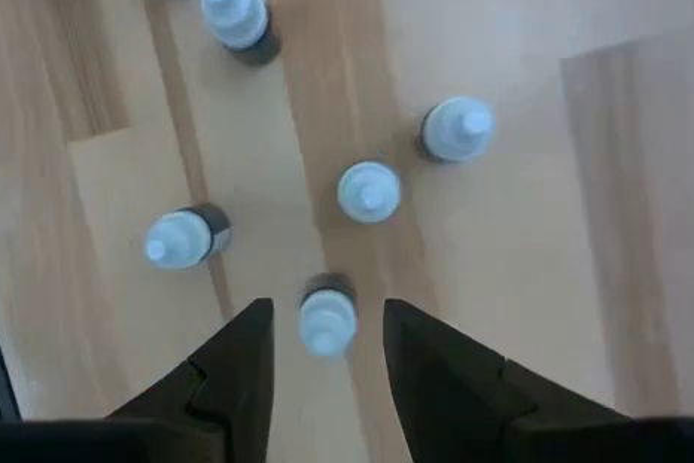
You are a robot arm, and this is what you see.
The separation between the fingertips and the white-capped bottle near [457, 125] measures 5.8 centimetres.
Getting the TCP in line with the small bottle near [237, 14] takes 2.3 centimetres left and 6.5 centimetres up.
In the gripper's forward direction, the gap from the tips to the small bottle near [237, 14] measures 4.7 centimetres.
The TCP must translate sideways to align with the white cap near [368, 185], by 1.2 centimetres right.
